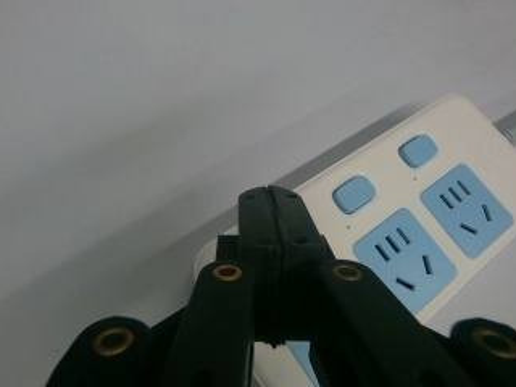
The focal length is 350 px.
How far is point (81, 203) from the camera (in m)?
0.158
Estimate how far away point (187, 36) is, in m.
0.200
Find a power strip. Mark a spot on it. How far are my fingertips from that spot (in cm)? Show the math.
Where the fingertips would meet: at (265, 216), depth ≈ 11.4 cm
Power strip: at (426, 200), depth ≈ 15.1 cm
Forward = object depth − fingertip depth = 15.1 − 11.4 = 3.7 cm
Right of the fingertips ≈ 7.3 cm
Down from the fingertips ≈ -0.4 cm
Straight-line distance = √(forward² + right² + down²) = √(3.7² + 7.3² + (-0.4)²) = 8.2 cm
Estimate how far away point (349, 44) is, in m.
0.218
